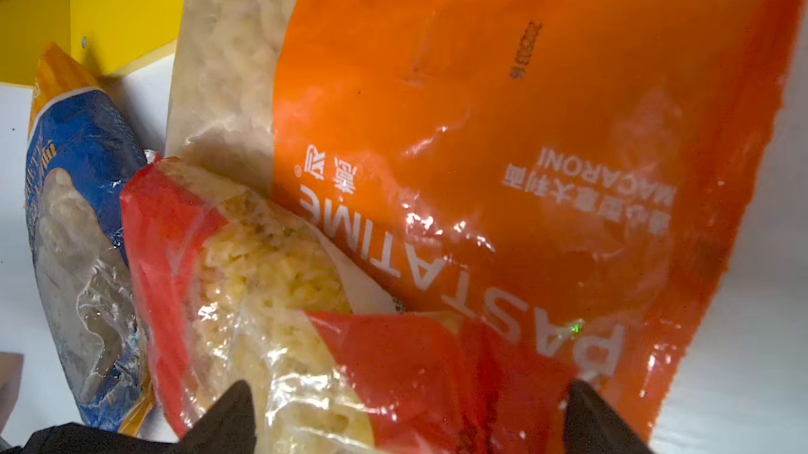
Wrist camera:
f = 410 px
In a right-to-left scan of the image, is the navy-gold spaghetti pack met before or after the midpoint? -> after
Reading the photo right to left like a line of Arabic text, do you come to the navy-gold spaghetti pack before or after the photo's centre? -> after
